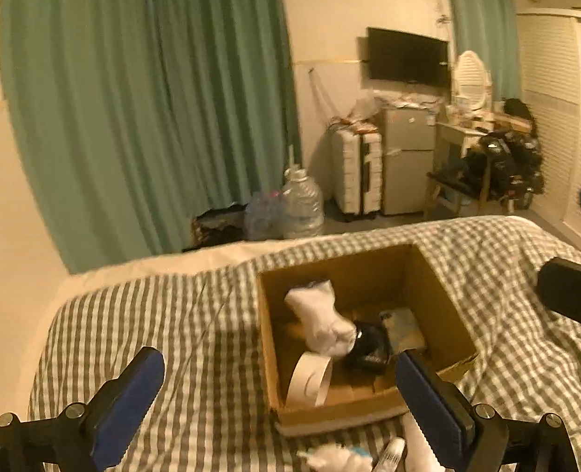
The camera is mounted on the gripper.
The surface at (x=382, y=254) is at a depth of 13 inches.
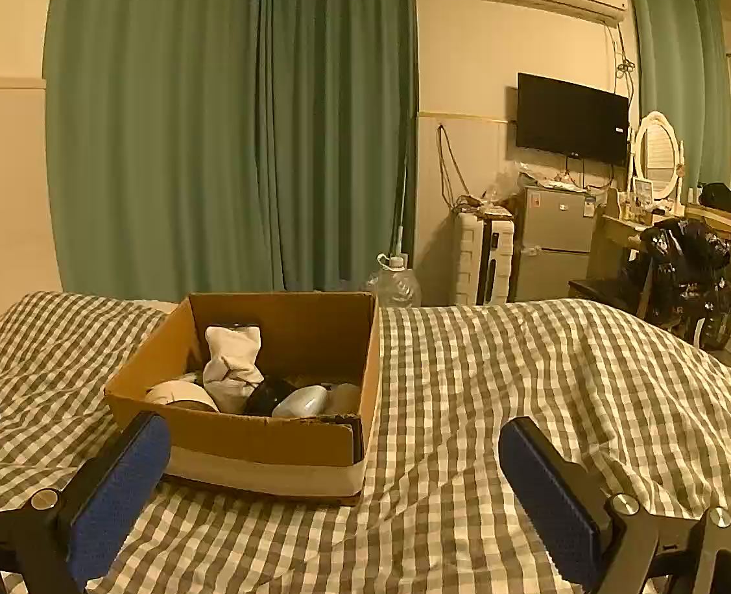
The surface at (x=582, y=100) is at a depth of 66 inches.
